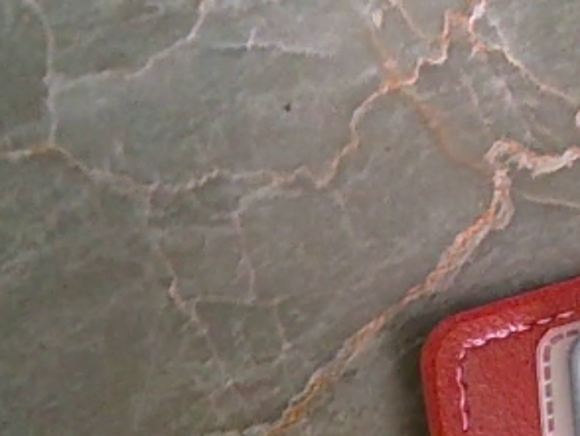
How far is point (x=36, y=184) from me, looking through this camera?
About 7.5 cm.
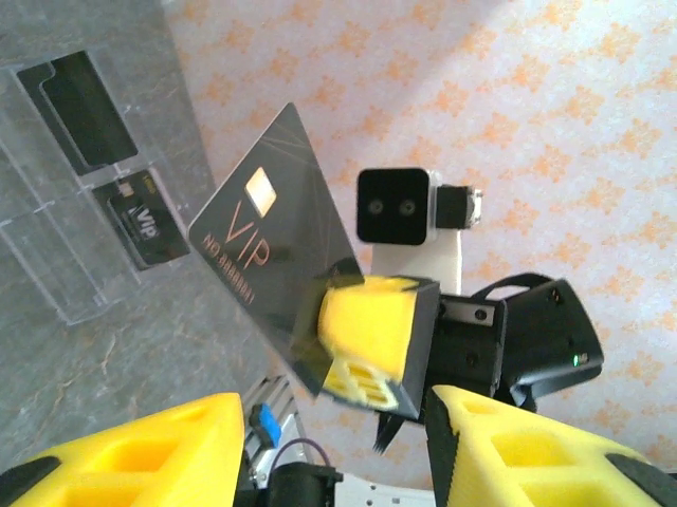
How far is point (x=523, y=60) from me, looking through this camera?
About 63.3 cm.
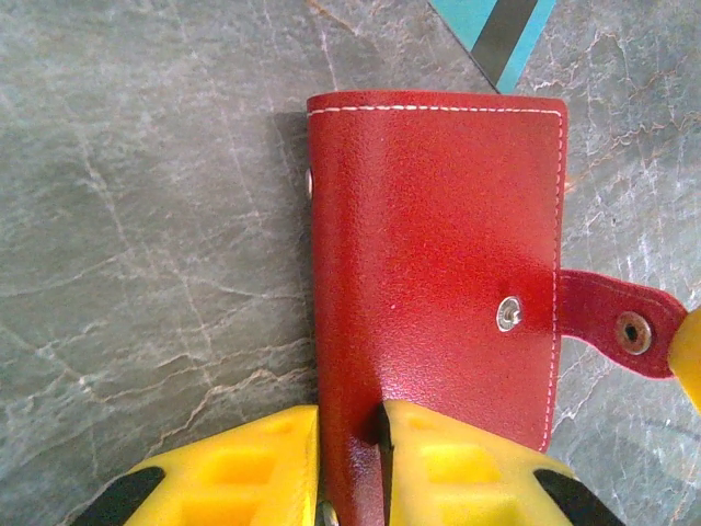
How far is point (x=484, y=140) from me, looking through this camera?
About 9.4 cm.
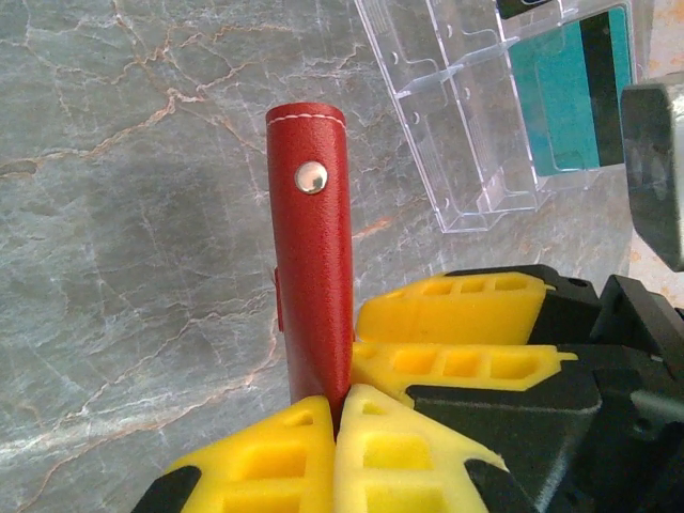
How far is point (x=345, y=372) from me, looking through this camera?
About 9.0 cm.
